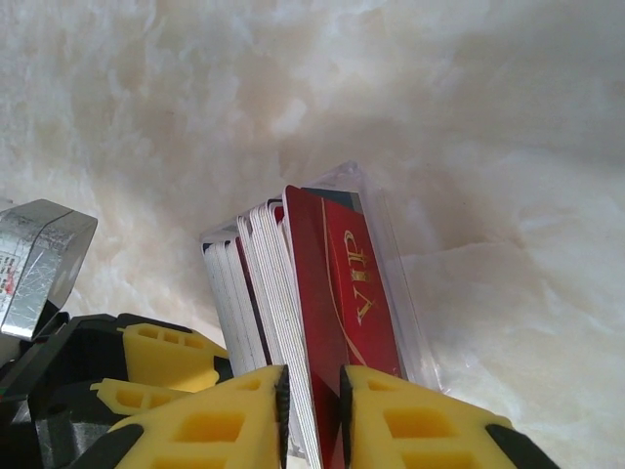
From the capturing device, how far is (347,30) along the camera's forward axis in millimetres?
183

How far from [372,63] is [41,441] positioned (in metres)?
0.20

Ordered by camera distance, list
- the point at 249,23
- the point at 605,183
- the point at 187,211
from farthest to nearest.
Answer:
the point at 187,211
the point at 249,23
the point at 605,183

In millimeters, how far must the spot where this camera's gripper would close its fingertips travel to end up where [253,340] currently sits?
59

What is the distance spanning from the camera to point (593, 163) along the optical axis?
5.34 inches

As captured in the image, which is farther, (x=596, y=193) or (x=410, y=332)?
(x=410, y=332)

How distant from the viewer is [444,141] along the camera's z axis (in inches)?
6.43

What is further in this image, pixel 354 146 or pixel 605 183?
pixel 354 146

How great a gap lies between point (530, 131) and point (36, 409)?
209 mm

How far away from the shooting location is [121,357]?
18.7 centimetres

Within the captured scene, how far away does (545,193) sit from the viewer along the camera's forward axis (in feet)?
0.47

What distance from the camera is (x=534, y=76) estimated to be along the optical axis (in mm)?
143

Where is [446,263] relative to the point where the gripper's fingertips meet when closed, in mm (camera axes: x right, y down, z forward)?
(58, -25, 74)

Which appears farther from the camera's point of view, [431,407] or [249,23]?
[249,23]

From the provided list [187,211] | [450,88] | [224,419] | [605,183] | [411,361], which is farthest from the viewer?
[187,211]

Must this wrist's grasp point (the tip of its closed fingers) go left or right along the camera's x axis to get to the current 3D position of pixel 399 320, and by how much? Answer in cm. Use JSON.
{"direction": "right", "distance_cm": 4.1}

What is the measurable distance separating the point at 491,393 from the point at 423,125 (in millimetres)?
119

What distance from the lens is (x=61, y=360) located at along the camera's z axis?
0.528 ft

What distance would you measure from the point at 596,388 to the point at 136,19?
0.34 m

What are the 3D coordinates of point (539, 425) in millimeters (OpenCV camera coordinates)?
(91, 75, 153)

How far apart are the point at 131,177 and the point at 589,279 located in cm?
29.1

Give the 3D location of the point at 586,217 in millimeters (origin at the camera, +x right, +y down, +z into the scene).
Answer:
(99, -8, 138)

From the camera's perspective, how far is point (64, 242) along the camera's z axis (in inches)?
5.17

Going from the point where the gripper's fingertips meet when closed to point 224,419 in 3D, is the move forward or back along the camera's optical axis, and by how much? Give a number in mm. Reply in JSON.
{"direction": "back", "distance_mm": 24}

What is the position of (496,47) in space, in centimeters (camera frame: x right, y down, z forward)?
(7.2, -7.5, 14.9)

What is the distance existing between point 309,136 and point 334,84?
28 mm

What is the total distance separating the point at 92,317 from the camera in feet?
0.64
